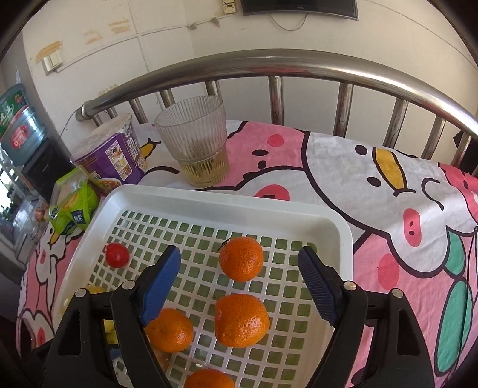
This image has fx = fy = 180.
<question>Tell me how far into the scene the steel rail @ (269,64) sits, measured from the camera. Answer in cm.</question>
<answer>The camera sees the steel rail @ (269,64) at a depth of 26.8 centimeters.</answer>
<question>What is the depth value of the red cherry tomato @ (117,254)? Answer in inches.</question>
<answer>The camera sees the red cherry tomato @ (117,254) at a depth of 6.6 inches.</answer>
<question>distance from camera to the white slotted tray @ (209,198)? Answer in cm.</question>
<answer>The white slotted tray @ (209,198) sits 19.2 centimeters from the camera.</answer>
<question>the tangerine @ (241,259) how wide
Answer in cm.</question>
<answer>A gripper closing on the tangerine @ (241,259) needs an opening of about 3.7 centimeters.</answer>
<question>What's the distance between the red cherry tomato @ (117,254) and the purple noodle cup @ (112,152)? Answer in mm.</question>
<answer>The direct distance between the red cherry tomato @ (117,254) and the purple noodle cup @ (112,152) works out to 151 millimeters.</answer>
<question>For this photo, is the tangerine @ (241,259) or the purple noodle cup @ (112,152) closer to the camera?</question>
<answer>Looking at the tangerine @ (241,259) and the purple noodle cup @ (112,152), what sits nearer the lens is the tangerine.</answer>
